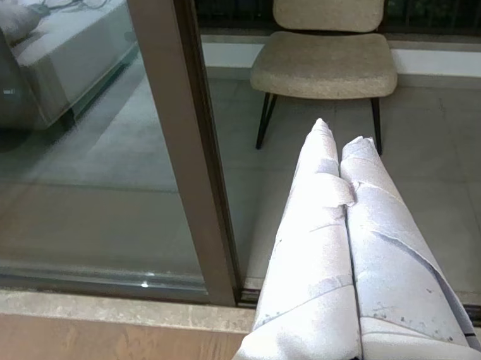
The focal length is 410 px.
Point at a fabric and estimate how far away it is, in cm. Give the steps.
Position in the image: (309, 66)
Endpoints: (253, 64), (394, 67)
Apparent size = sqrt((394 - 253)^2 + (67 - 64)^2) = 141 px
Real size ≈ 61.6 cm
Distance from the camera = focal length * real size / apparent size = 410 * 61.6 / 141 = 179.1 cm
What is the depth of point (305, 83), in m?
1.744
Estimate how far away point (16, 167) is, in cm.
103.5
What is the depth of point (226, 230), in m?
1.130
